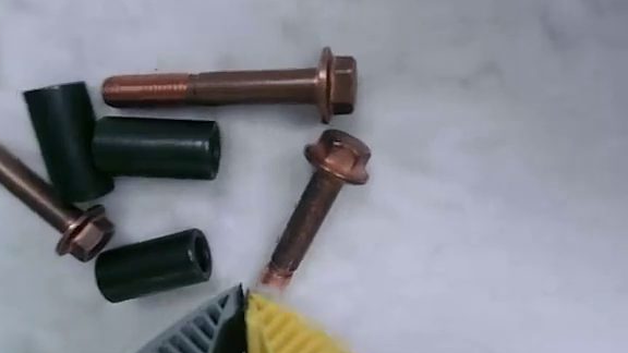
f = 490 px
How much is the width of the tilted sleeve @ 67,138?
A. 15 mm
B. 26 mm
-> A
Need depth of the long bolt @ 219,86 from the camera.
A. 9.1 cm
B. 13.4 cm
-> B
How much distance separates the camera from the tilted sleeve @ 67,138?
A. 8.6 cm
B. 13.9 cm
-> B
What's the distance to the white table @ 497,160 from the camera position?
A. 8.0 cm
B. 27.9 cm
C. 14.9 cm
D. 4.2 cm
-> C
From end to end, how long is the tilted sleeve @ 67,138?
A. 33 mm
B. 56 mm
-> A
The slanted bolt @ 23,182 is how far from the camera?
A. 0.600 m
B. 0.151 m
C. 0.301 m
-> B
